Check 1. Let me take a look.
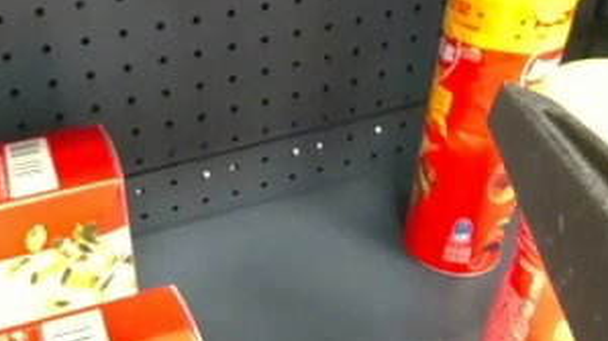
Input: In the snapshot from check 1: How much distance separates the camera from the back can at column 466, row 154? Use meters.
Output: 0.443
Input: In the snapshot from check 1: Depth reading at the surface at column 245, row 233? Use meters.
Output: 0.503
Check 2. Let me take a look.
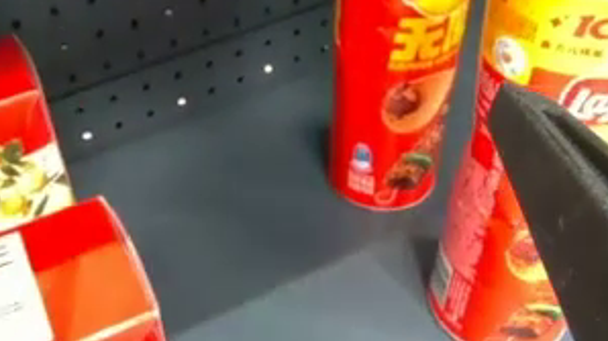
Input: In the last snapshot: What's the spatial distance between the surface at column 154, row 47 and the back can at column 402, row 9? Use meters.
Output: 0.183
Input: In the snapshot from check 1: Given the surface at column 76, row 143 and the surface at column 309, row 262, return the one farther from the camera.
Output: surface at column 309, row 262
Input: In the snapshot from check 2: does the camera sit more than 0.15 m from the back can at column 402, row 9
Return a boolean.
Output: True
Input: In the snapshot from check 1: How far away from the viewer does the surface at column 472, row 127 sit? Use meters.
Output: 0.430
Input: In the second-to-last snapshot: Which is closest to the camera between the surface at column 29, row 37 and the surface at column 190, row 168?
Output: surface at column 29, row 37
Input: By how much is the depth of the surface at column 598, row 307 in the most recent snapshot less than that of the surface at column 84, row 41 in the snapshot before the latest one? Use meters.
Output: 0.343
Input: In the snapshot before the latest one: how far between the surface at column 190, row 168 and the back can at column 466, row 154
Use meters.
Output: 0.191
